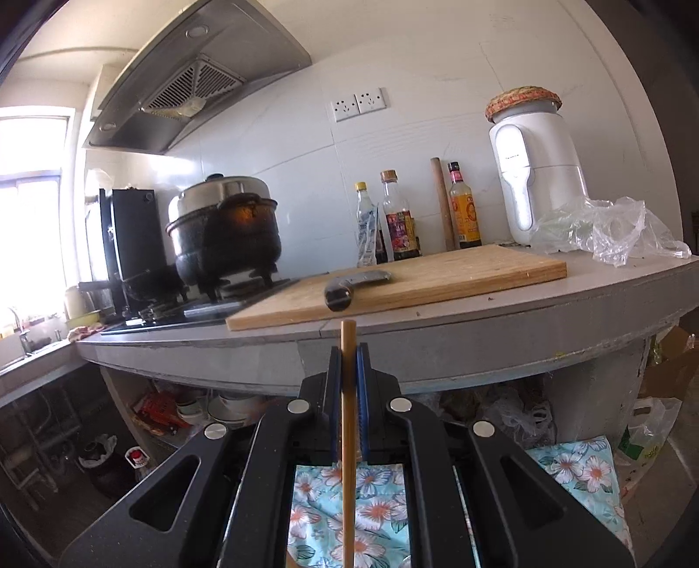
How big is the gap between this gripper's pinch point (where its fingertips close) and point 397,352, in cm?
13.9

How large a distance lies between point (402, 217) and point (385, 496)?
1.874 feet

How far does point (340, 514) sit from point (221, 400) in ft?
1.851

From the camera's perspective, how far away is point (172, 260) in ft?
3.678

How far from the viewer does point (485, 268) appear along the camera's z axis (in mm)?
299

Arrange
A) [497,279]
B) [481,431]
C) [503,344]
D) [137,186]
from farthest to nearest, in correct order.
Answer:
[137,186], [497,279], [503,344], [481,431]

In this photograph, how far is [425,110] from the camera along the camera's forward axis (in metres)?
0.666

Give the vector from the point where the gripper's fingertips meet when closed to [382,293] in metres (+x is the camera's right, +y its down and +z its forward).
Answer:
(0.038, -0.031, 0.164)

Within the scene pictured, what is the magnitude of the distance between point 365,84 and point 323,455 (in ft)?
3.155

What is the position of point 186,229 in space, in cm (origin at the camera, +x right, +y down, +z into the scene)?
(-33.4, -12.5, 48.1)

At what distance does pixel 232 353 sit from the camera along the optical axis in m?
0.324

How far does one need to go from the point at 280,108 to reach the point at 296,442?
1041 mm

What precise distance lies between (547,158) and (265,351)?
62.4 cm

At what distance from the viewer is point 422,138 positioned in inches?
27.24

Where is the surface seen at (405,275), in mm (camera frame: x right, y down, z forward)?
(82, -18, 369)

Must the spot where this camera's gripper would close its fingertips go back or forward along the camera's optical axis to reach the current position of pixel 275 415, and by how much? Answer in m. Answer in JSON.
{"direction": "back", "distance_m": 0.056}

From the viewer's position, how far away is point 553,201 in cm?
41.0

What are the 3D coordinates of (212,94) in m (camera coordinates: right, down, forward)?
(-0.511, -0.740, 0.729)

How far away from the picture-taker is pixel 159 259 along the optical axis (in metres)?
1.079

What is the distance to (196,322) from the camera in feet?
1.443

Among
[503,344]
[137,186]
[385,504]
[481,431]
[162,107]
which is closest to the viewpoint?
[481,431]

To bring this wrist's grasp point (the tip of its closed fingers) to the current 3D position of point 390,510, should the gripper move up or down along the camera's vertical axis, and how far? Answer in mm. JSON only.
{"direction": "down", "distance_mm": 277}

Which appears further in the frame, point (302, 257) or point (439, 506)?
point (302, 257)

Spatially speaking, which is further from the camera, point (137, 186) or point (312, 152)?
point (137, 186)

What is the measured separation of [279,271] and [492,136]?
2.624 feet

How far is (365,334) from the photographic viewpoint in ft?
0.859

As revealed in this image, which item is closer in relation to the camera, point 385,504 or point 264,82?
point 385,504
